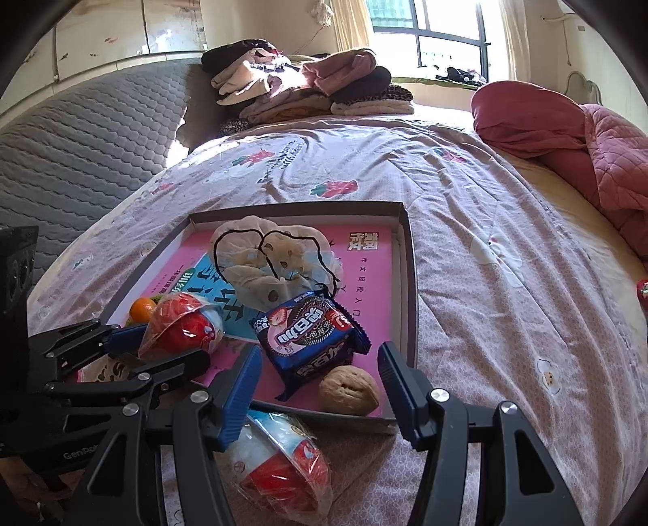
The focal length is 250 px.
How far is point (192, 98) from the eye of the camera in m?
0.866

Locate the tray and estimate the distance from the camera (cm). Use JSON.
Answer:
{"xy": [411, 283], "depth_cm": 17.5}

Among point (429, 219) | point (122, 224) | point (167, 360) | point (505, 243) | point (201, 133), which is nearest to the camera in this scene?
point (167, 360)

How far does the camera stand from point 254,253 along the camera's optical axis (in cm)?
19.7

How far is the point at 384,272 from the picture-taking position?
0.219 m

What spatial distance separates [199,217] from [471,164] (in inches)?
19.65

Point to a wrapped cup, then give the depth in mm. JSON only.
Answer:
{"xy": [279, 457], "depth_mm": 84}

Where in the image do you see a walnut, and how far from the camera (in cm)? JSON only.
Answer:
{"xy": [348, 390], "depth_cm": 12.0}

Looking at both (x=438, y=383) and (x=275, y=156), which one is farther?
(x=275, y=156)

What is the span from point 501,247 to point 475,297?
94 mm

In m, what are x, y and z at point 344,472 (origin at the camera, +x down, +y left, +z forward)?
(0.107, -0.013, 0.110)

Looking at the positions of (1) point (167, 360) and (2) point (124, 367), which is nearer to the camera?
(1) point (167, 360)

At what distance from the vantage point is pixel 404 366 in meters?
0.094

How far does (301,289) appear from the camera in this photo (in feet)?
0.615

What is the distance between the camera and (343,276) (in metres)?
0.223

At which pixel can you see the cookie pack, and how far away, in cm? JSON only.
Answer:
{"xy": [312, 336], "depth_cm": 15.0}

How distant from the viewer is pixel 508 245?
0.735 feet

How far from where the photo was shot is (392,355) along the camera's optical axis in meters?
0.102

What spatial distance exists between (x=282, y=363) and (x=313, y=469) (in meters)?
0.065

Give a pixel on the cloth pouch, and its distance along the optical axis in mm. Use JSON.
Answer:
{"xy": [271, 263], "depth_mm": 199}

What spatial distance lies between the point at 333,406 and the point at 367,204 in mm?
219

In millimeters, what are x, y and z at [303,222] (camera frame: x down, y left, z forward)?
(-73, 22, 294)
